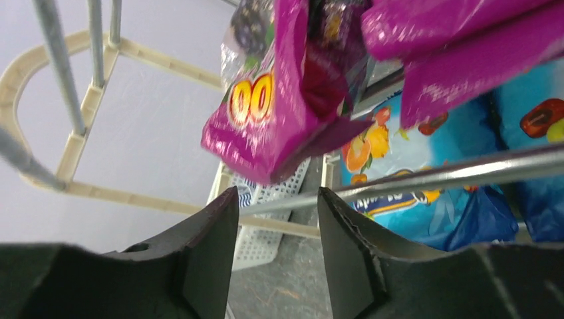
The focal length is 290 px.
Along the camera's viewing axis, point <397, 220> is 277 millimeters out.
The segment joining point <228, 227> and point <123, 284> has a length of 70 millimeters.
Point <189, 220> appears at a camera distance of 98 millimeters.
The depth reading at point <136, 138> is 673 millimeters.
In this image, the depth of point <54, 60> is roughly 162 millimeters.
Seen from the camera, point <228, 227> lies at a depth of 116 millimeters.
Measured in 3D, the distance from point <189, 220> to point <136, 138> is 656 millimeters.
